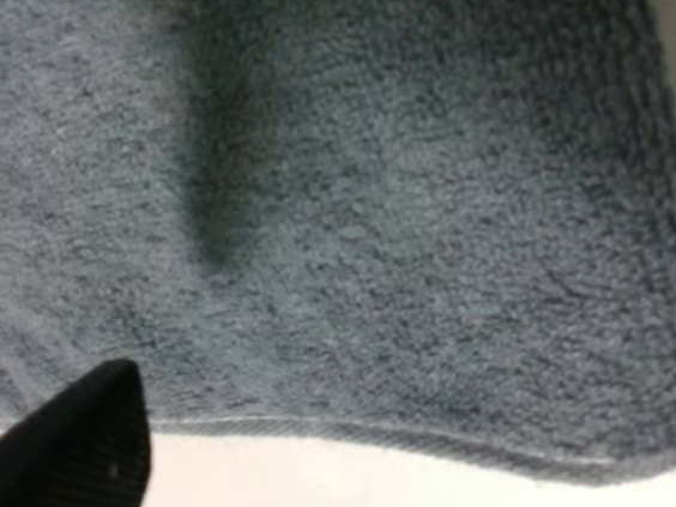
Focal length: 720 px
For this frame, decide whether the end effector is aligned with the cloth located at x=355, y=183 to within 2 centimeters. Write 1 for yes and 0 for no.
0
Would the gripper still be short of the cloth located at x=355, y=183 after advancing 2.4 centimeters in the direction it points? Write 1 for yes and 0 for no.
0
